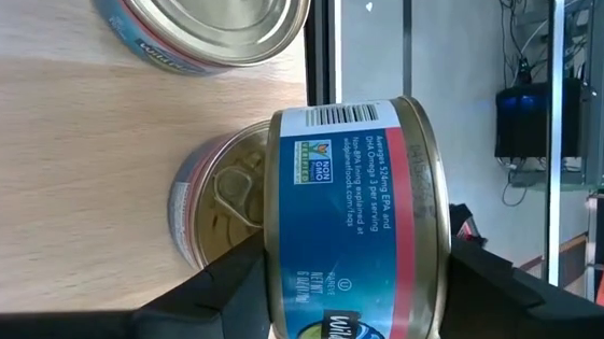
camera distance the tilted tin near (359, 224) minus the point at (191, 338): 1.3 inches.
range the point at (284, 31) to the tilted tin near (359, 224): 4.4 inches.
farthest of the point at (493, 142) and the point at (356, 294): The point at (493, 142).
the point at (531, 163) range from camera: 92.9 inches.
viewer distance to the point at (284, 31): 6.3 inches.
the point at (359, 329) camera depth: 3.4 inches.
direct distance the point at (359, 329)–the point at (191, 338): 2.0 inches.
